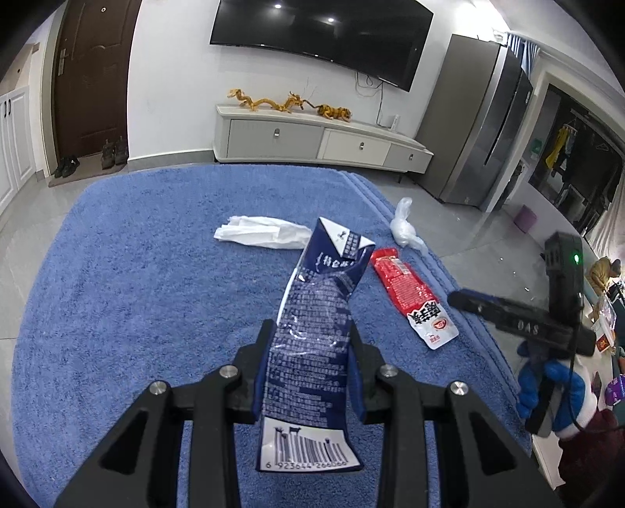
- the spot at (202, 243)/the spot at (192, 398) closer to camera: the spot at (192, 398)
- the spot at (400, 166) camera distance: 183.2 centimetres
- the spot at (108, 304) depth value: 17.2 centimetres
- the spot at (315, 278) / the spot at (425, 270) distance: 26.1 centimetres
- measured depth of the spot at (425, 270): 32.4 centimetres
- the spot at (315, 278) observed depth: 12.3 centimetres
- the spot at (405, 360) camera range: 21.2 centimetres
